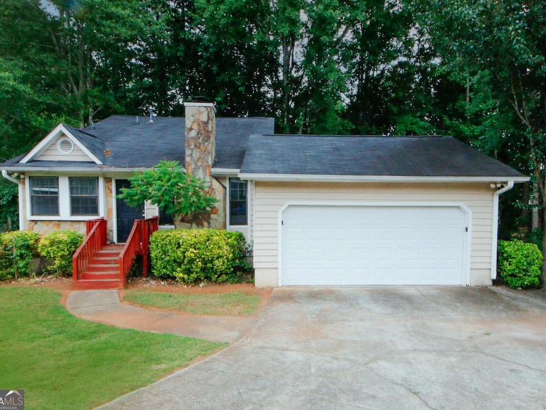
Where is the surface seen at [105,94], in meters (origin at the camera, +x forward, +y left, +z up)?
(17.13, 8.46, 5.55)

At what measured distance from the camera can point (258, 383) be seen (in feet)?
12.5

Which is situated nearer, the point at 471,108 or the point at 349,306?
the point at 349,306

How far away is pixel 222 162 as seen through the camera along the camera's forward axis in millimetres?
10238

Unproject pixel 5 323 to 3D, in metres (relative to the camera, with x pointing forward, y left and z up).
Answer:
(5.62, 4.44, -1.97)

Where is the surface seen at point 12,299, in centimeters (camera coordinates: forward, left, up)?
(710, 545, -197)

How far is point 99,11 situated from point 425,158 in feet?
46.7

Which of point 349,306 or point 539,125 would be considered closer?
point 349,306

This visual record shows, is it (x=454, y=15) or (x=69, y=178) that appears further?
(x=69, y=178)

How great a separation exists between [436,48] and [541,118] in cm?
327

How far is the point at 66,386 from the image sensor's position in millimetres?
3675

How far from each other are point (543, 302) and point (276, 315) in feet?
18.3

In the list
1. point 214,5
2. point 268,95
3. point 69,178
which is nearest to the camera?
point 69,178

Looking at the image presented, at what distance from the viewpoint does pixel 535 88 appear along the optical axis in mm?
8334

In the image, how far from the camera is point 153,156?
10.6m

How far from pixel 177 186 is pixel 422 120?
1532 cm

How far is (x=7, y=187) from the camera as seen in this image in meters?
12.8

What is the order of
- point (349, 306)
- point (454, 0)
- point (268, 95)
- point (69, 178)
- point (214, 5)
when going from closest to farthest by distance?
1. point (349, 306)
2. point (454, 0)
3. point (69, 178)
4. point (214, 5)
5. point (268, 95)

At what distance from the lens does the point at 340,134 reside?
1839 cm

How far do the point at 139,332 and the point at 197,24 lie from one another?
18.5 metres

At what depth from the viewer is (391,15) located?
62.8 ft

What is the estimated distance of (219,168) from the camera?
9.73 metres

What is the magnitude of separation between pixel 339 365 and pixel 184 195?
566cm
